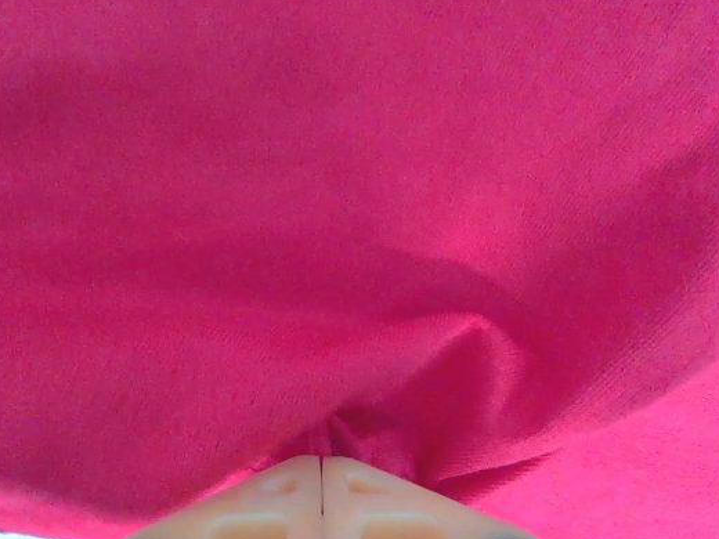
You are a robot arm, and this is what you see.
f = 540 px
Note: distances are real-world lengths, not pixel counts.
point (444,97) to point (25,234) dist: 0.071m.
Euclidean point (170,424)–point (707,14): 0.107m.
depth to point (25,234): 0.085m.
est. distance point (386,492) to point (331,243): 0.040m.
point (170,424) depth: 0.092m.
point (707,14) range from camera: 0.085m.
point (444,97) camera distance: 0.087m.
